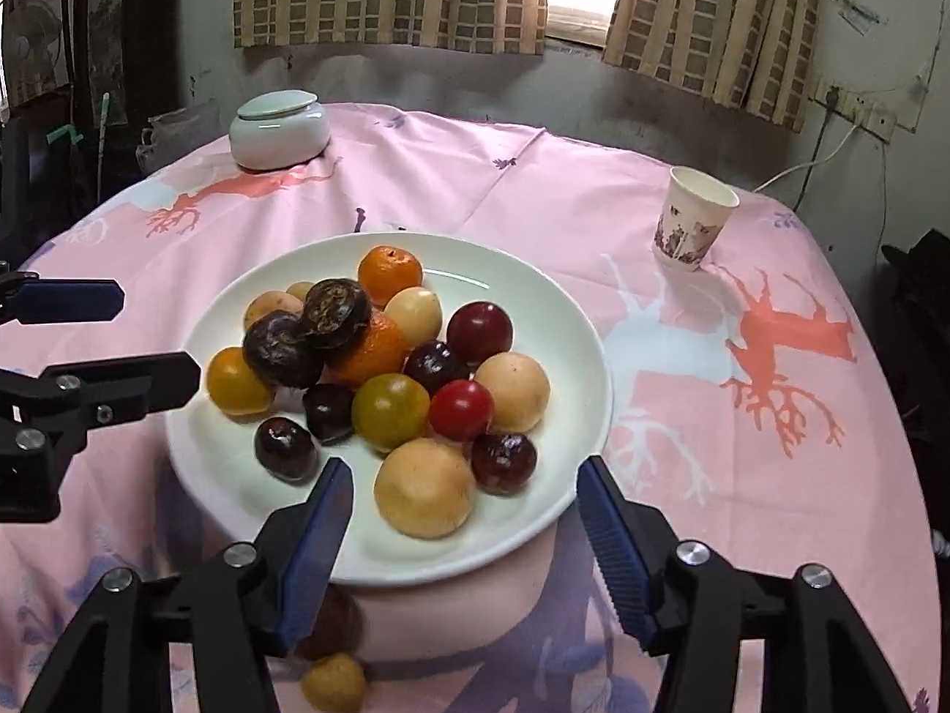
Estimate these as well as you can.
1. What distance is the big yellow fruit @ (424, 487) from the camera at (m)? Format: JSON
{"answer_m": 0.184}
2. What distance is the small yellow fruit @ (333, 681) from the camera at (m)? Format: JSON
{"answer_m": 0.134}
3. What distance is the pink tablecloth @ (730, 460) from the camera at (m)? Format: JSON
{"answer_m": 0.235}
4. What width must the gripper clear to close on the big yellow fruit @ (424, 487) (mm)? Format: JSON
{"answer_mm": 46}
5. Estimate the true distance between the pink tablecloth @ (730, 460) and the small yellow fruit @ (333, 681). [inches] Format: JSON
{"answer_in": 9.5}
